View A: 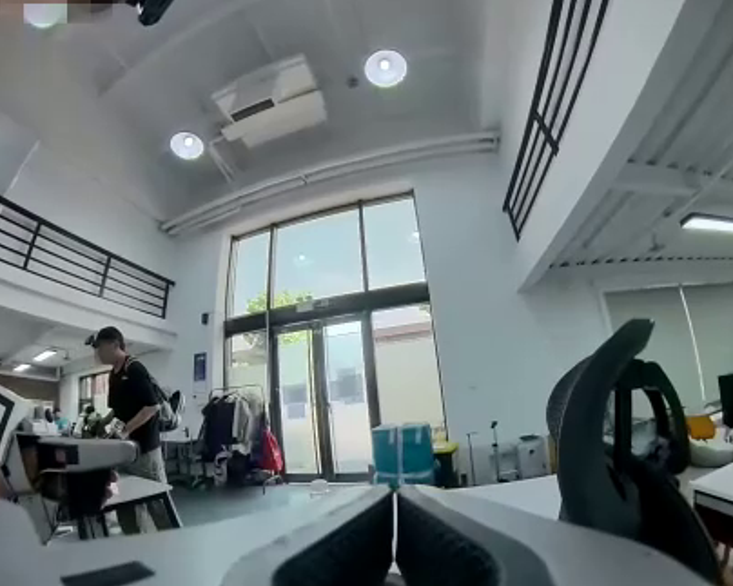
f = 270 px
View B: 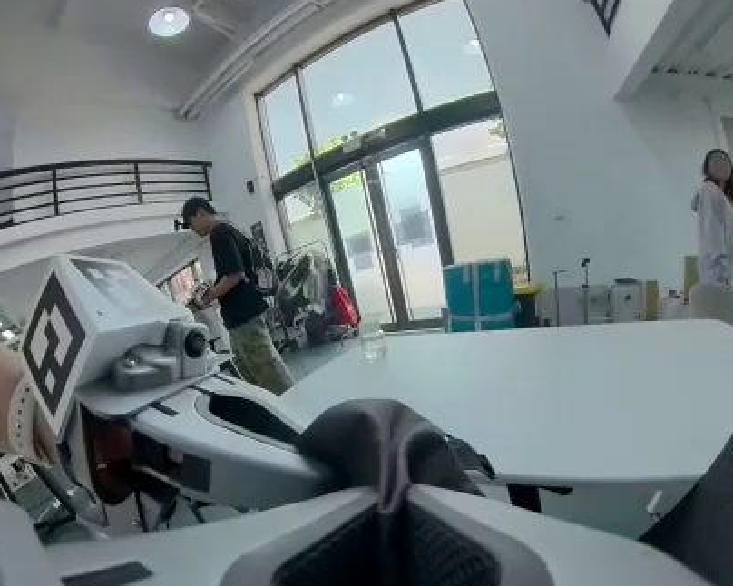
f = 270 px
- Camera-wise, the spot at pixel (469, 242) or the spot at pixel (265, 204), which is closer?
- The spot at pixel (469, 242).
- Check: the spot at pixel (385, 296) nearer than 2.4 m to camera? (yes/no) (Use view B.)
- No.
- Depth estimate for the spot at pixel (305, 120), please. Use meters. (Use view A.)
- 3.64 m.
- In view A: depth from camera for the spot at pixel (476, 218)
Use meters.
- 3.65 m.
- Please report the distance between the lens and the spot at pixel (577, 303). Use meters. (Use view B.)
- 2.15 m.
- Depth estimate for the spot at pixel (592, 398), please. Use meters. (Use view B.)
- 0.32 m.
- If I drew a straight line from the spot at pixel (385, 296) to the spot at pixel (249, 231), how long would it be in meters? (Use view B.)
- 2.41 m.
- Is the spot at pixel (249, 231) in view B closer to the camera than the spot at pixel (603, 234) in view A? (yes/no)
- No.
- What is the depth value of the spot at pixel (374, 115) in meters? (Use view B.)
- 3.24 m.
